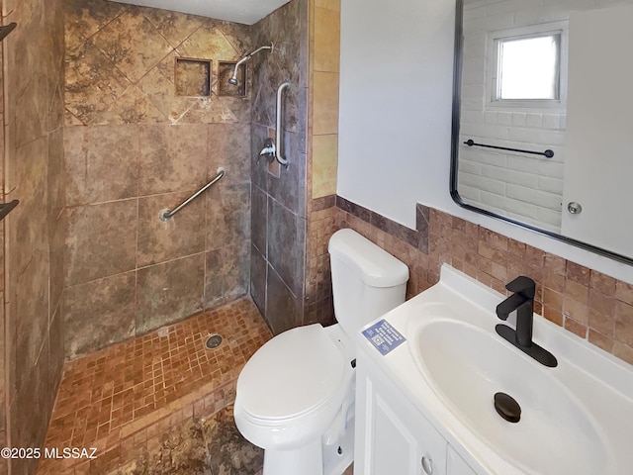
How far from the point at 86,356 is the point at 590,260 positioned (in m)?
2.50

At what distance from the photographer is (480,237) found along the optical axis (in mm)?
1076

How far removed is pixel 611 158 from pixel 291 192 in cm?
137

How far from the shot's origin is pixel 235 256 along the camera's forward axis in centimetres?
256

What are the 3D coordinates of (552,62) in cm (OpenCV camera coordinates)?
(58, -43, 85)

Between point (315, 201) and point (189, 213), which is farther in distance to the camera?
point (189, 213)

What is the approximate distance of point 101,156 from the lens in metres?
1.95

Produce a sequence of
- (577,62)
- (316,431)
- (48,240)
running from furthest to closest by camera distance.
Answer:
1. (48,240)
2. (316,431)
3. (577,62)

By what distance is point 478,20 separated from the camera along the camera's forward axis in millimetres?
1013

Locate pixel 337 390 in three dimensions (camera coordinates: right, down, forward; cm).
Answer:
(8, 59, 133)

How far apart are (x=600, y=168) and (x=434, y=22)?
0.71m

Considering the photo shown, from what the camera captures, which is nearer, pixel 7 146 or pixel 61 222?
pixel 7 146

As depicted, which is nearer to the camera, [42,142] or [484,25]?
[484,25]

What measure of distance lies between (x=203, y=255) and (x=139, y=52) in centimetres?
127

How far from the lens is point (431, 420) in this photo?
2.44ft

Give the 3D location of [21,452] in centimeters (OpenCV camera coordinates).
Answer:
(-107, 78, 126)

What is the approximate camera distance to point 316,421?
125 centimetres

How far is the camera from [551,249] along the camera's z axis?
0.89 meters

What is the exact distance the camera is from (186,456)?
1625mm

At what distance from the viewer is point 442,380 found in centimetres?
92

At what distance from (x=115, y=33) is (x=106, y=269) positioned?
132 cm

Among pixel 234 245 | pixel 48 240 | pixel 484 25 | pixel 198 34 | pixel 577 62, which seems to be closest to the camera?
pixel 577 62

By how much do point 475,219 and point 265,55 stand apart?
1.65m
